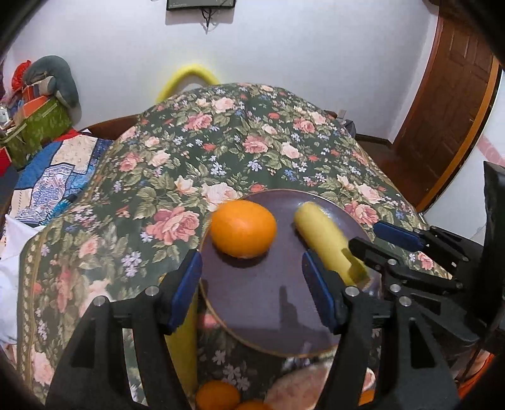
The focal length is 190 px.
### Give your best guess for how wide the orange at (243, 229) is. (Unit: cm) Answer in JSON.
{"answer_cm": 6.0}

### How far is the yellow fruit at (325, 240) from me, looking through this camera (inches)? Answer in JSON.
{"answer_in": 7.0}

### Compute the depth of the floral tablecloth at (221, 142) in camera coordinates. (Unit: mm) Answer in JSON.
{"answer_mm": 335}

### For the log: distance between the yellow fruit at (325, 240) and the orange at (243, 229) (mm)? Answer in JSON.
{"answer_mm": 82}

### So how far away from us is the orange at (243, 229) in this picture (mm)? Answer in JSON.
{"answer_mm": 164}

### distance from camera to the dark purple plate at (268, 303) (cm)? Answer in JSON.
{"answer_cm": 16.1}

